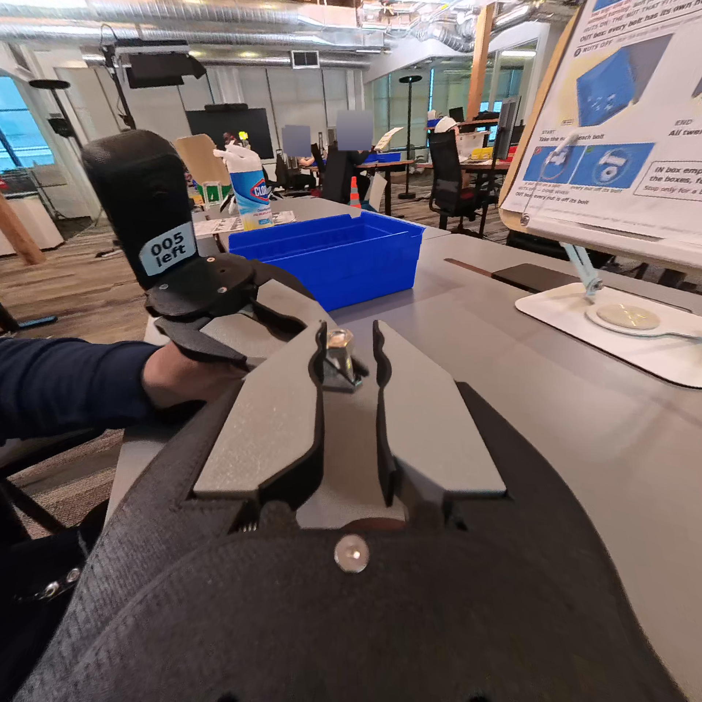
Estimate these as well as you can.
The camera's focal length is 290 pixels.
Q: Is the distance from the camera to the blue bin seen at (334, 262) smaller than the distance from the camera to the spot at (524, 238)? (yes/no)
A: yes
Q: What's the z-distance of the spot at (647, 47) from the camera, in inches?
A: 10.5 in
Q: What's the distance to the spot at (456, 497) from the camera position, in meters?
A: 0.063 m
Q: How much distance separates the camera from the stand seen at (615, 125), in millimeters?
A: 289 mm
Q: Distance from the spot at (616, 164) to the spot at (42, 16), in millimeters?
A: 6772 mm
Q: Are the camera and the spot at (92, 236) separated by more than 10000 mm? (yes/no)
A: no
